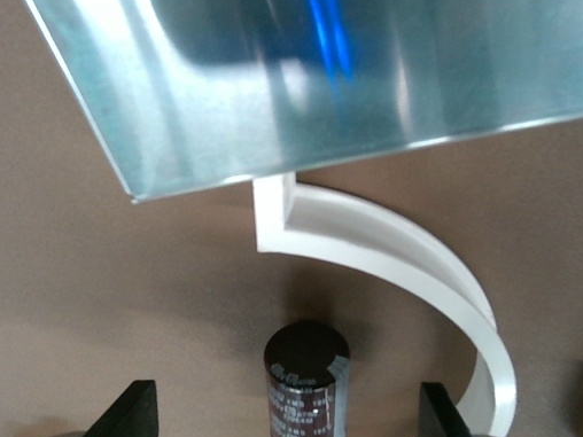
Input: Give me the range from the camera to the surface at 296,52.
Output: 7.7 centimeters
Input: What is the distance between the electrolytic capacitor at 305,392 and the surface at 177,285, measured point to point?
Output: 6.0 centimeters
Input: The electrolytic capacitor at 305,392 — depth?
Output: 14.2 centimeters
Input: In this photo, does the surface at 18,107 lie less than 18 centimeters from the point the shot was taken from? (Y/N)
Output: Y
Input: The surface at 287,85 is how far from the camera?
Output: 8.1 centimeters
Input: Of the surface at 537,106 and the surface at 197,286, which is a longer way from the camera?
Output: the surface at 197,286
